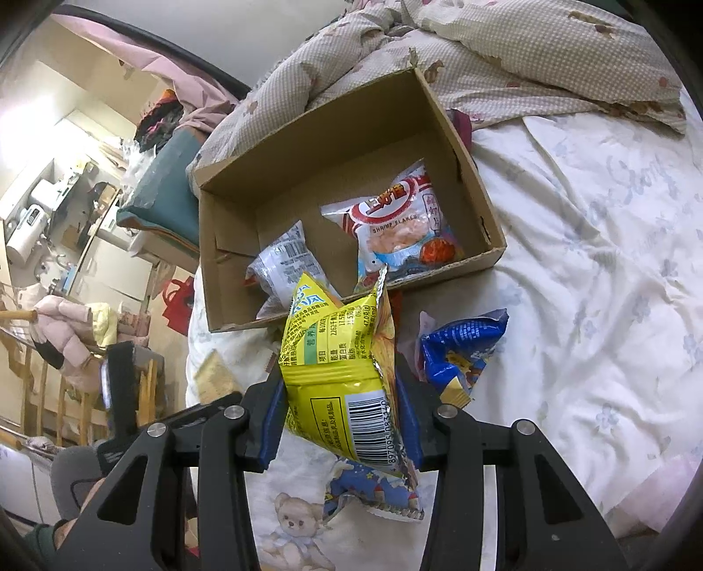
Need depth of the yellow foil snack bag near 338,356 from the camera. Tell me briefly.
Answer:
Its depth is about 9.8 centimeters.
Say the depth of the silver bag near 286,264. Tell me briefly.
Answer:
I'd say 28.7 centimeters.
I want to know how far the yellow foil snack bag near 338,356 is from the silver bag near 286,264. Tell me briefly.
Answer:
My estimate is 20.5 centimeters.
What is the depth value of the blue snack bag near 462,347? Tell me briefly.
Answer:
16.9 centimeters, roughly.
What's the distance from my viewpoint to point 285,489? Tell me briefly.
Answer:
23.7 centimeters or so.
